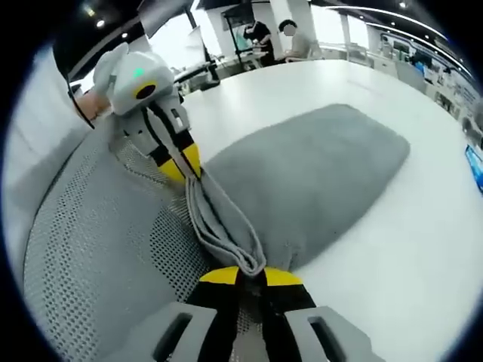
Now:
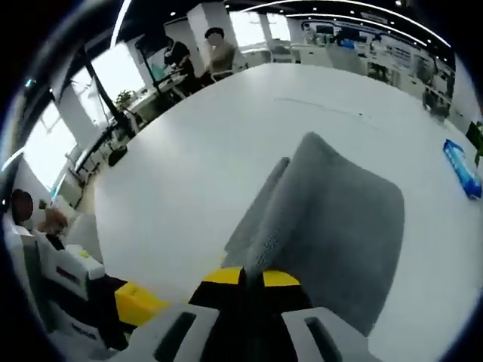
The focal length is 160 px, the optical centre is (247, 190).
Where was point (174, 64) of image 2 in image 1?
[256, 40]
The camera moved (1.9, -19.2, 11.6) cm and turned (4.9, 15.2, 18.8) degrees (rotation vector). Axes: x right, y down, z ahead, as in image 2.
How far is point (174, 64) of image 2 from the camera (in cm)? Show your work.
Same point in image 1: (256, 40)
Lens distortion: too large to triangulate
Depth by eye ≈ 150.4 cm
